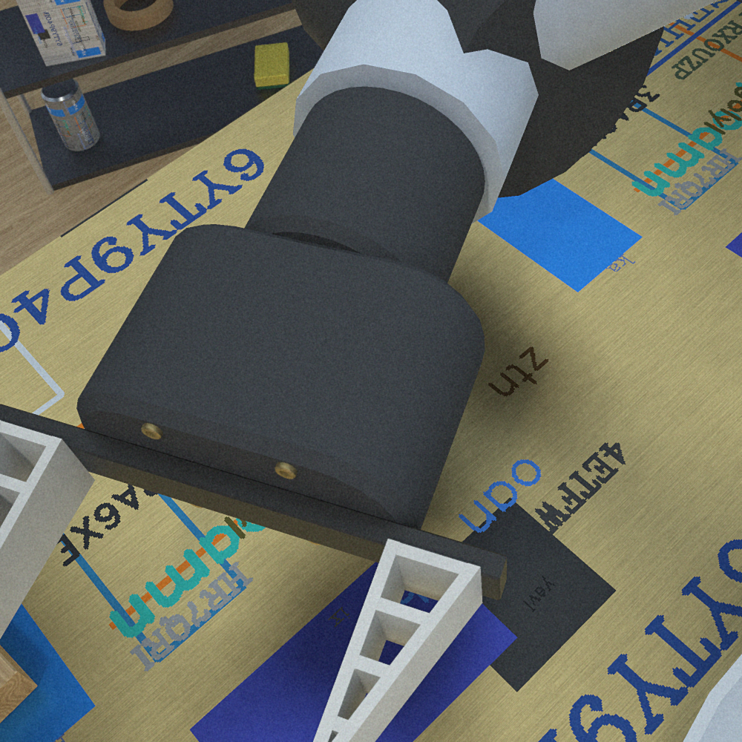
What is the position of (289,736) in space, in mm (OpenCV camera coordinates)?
(-26, 115, 300)

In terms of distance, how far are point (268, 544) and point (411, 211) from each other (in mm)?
146

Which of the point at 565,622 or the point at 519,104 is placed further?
the point at 565,622

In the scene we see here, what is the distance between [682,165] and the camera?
0.418 metres

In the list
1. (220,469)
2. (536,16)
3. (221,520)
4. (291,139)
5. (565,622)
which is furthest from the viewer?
(291,139)

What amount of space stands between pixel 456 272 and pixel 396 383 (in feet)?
0.622

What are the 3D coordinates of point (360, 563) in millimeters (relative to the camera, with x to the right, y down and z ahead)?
(-3, 67, 330)

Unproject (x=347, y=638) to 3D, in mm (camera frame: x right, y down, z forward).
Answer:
(-8, 89, 316)

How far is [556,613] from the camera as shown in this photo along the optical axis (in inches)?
12.37

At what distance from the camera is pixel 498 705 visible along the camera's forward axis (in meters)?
0.300

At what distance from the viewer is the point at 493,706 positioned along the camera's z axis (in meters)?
0.300

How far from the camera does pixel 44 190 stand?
1.693m

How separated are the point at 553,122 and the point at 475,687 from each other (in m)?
0.183

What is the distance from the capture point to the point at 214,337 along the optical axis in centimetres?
22.3

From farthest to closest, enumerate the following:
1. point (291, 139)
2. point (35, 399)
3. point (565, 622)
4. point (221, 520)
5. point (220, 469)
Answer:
point (291, 139)
point (35, 399)
point (221, 520)
point (565, 622)
point (220, 469)

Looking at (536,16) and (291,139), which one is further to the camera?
(291,139)

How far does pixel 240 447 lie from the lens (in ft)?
0.688

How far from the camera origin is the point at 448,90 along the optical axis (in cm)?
25.6

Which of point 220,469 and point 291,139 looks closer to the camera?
point 220,469

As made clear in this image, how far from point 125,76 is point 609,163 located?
5.287 feet

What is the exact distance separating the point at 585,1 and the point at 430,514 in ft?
0.574

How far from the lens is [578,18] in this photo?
0.263 meters

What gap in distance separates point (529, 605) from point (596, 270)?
0.146 m
